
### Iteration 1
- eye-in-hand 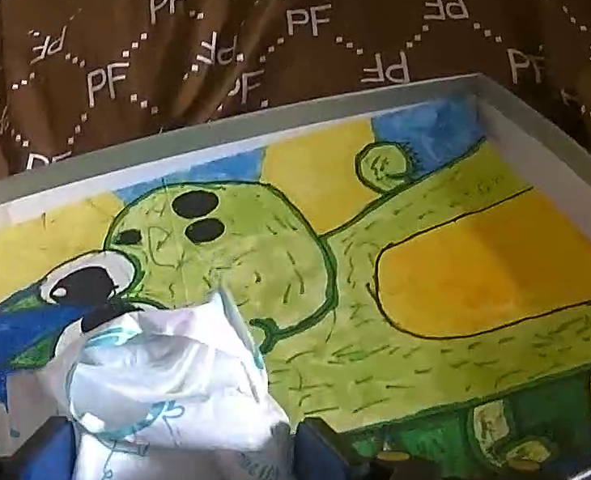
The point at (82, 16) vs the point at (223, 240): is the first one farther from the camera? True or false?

true


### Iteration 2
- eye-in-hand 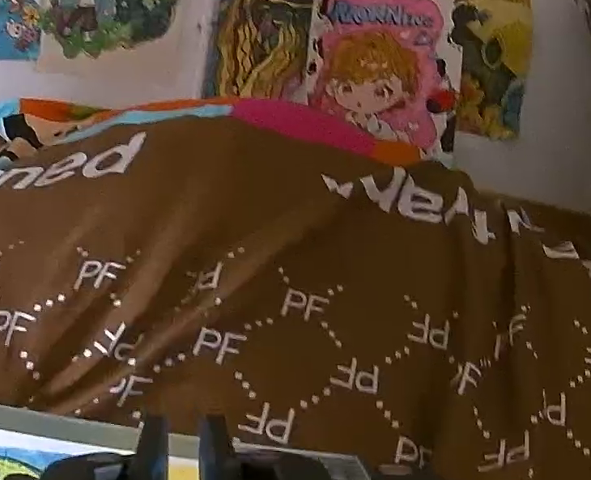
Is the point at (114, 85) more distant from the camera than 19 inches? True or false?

true

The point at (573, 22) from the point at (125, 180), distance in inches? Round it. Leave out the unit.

32

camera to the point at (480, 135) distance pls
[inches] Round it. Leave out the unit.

37


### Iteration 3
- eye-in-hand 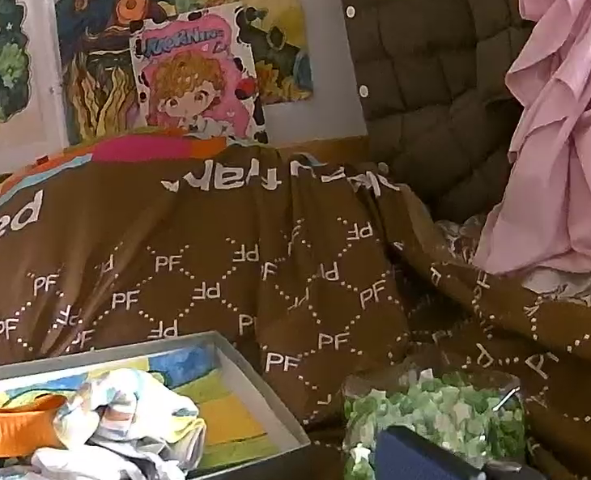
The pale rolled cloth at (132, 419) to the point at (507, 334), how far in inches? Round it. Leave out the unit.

13

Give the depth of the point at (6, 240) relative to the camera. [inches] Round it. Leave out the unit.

30

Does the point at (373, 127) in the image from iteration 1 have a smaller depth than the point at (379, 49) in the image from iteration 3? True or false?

true

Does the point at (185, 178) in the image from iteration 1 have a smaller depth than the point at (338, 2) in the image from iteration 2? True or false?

true

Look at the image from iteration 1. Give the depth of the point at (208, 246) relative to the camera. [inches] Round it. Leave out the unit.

12

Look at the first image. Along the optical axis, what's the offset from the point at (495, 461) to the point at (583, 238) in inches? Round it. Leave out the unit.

3

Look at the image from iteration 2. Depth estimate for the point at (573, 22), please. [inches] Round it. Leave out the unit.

36

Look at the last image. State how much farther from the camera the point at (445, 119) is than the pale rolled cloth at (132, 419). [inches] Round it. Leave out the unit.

17

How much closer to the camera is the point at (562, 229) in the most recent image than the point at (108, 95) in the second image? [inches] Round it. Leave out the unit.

16

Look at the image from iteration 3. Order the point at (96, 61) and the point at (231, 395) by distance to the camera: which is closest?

point at (231, 395)

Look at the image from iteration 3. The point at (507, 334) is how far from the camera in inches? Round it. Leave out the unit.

20

